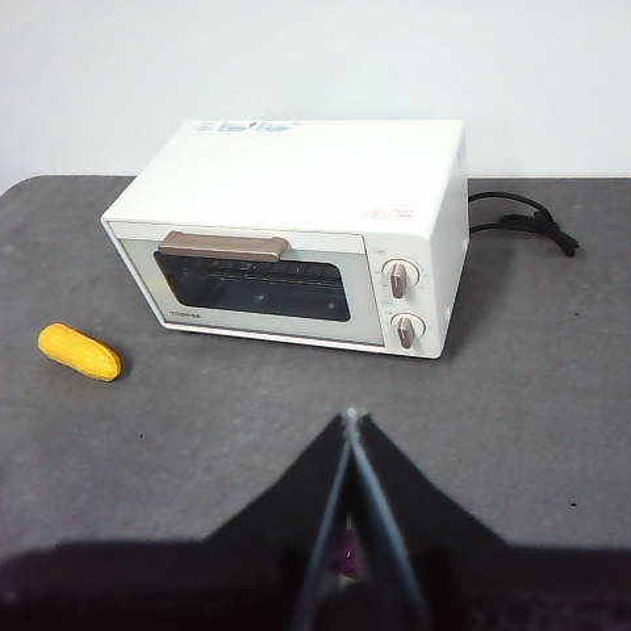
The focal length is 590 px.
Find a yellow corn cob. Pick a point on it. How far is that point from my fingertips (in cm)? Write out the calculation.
Where the fingertips would meet: at (355, 427), depth ≈ 13.4 cm
Yellow corn cob: at (61, 342), depth ≈ 74.3 cm
Ahead = object depth - fingertip depth = 74.3 - 13.4 = 60.9 cm
Right of the fingertips ≈ -36.8 cm
Down from the fingertips ≈ 1.0 cm
Total distance = sqrt(ahead^2 + right^2 + down^2) = sqrt(60.9^2 + (-36.8)^2 + 1.0^2) = 71.2 cm
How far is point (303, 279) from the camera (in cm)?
62.5
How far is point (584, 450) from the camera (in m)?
0.587
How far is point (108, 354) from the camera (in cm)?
73.2
